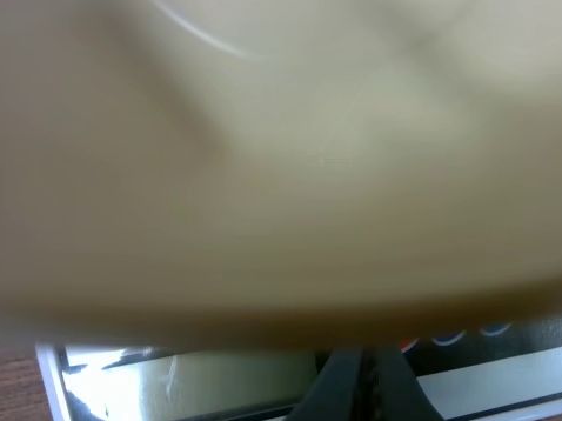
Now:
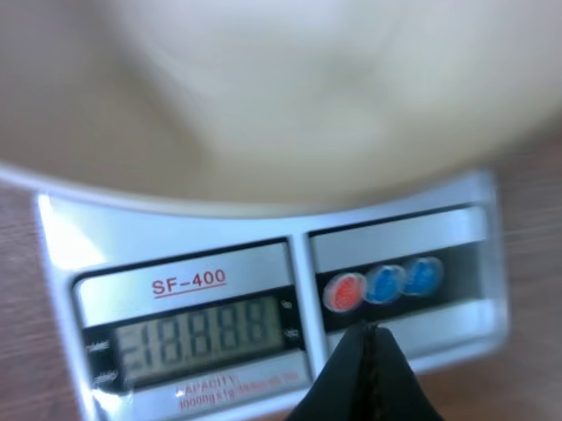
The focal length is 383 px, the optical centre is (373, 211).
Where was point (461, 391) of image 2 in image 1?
out of view
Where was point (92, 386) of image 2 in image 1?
out of view
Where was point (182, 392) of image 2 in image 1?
out of view
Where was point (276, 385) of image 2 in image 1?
out of view
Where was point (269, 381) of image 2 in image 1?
out of view
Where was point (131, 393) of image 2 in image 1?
out of view
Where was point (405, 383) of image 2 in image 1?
on the gripper
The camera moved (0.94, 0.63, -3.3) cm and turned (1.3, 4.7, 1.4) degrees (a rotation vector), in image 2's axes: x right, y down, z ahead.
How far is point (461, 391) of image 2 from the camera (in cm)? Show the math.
Match in image 1: out of view, so can't triangulate
Estimated depth ≈ 16.3 cm
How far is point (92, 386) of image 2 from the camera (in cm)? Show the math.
Match in image 1: out of view, so can't triangulate
Estimated depth ≈ 11.8 cm
